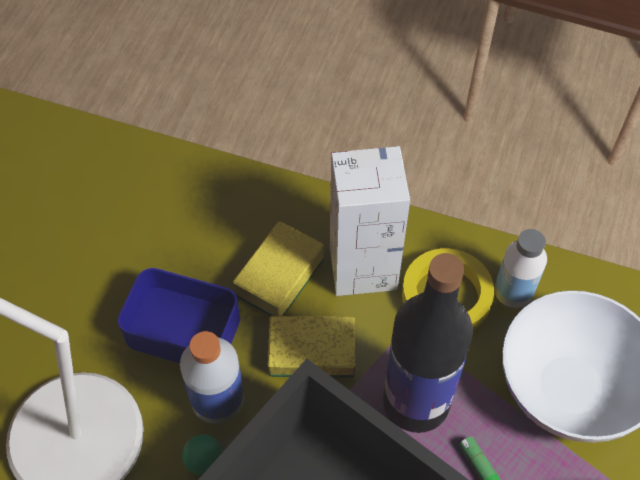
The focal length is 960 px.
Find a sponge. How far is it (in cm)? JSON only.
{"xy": [311, 343], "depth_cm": 108.1}
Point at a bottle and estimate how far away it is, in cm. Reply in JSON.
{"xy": [428, 350], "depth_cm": 89.0}
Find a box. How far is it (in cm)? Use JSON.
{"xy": [367, 219], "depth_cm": 100.7}
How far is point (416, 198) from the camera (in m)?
2.359
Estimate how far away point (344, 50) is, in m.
2.614
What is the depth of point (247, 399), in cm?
107.8
